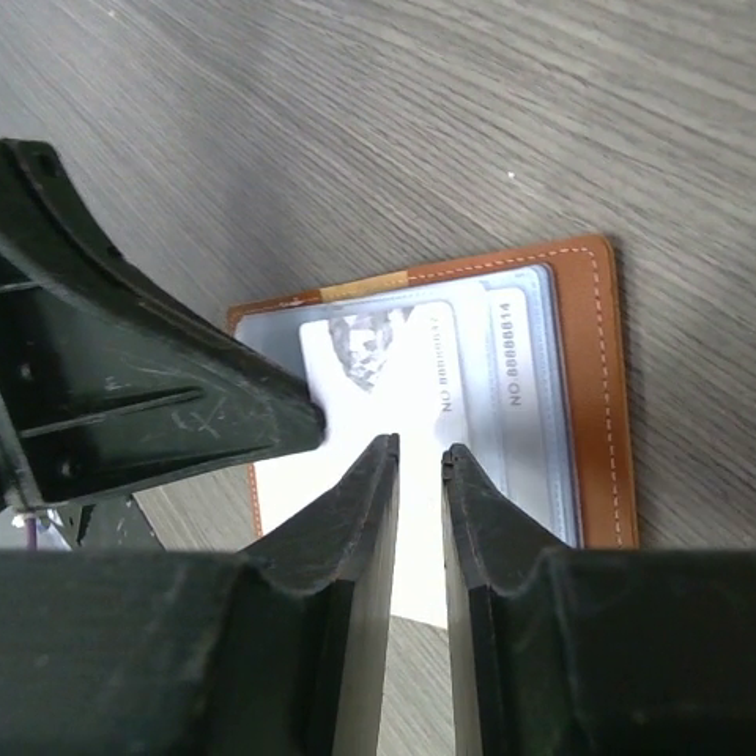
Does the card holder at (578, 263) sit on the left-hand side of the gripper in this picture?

no

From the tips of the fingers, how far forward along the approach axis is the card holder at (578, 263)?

2.4cm.

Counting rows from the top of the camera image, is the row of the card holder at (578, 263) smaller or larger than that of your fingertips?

Smaller.

